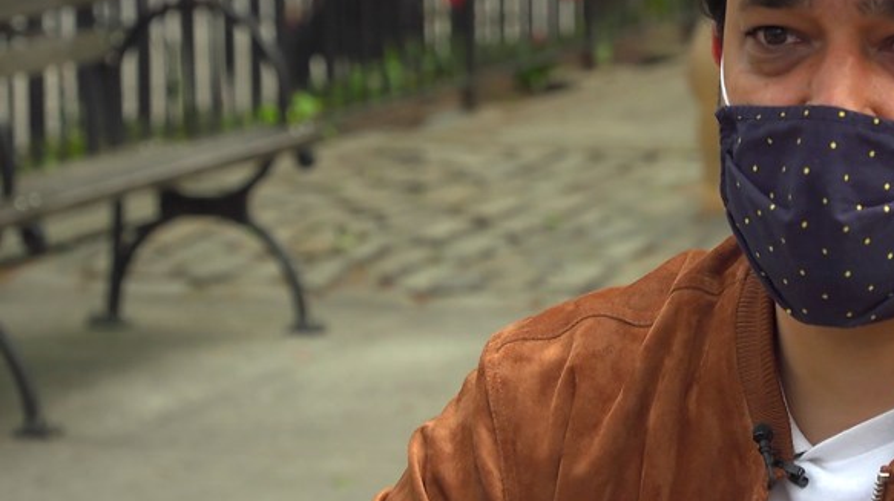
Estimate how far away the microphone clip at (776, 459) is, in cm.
211.9
